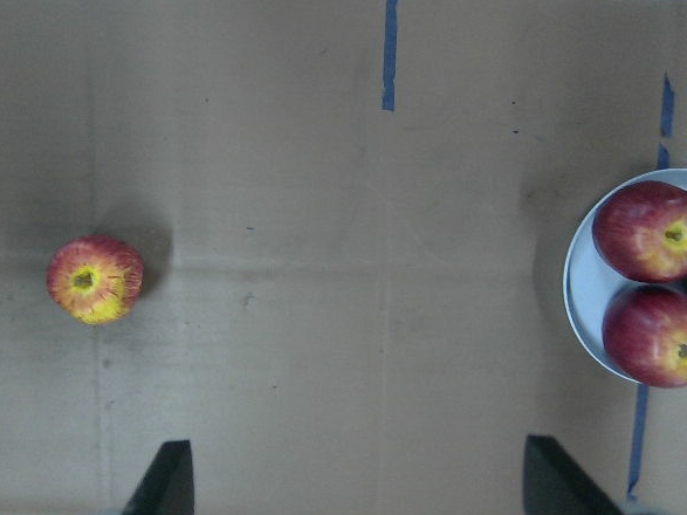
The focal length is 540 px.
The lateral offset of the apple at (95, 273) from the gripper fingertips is 7.0 inches left.
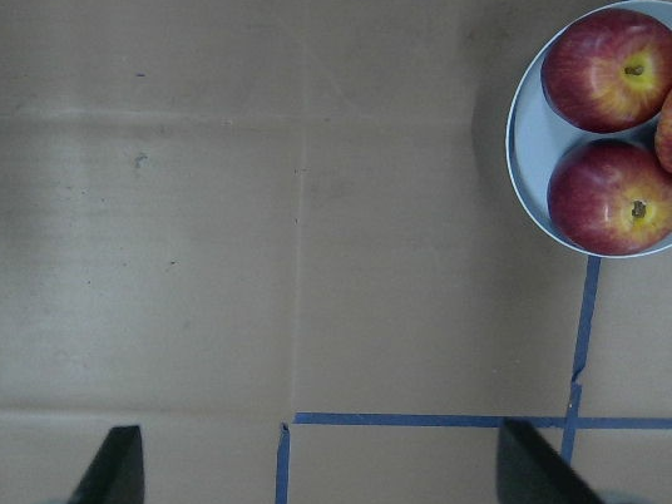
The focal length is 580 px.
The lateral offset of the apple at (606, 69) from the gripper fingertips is 7.6 inches right.
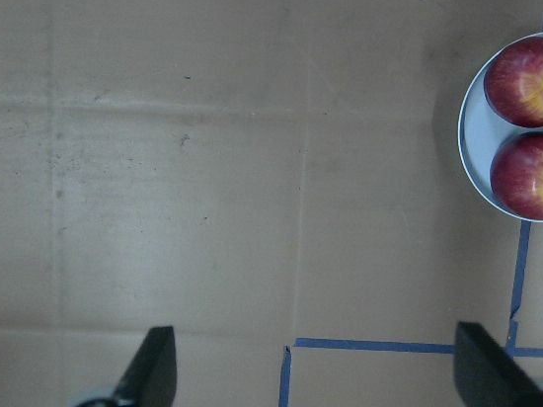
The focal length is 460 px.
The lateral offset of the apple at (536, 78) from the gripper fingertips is 8.0 inches right.
